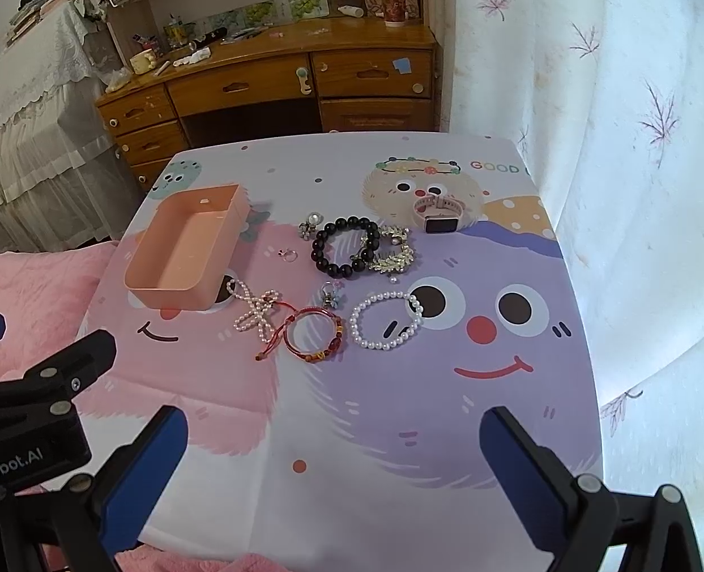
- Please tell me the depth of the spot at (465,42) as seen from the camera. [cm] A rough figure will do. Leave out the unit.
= 49
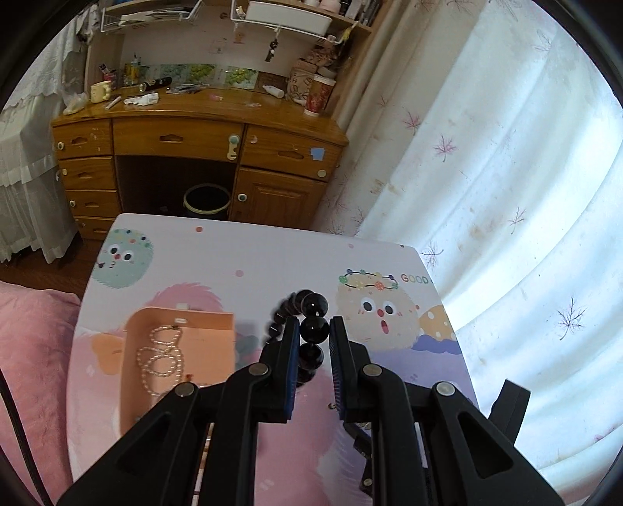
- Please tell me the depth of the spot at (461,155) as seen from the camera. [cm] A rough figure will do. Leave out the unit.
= 42
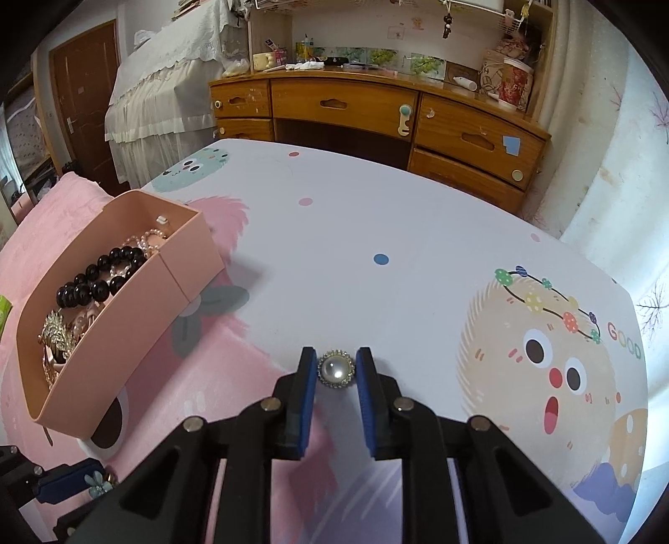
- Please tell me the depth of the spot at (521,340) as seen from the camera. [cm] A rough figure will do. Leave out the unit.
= 14
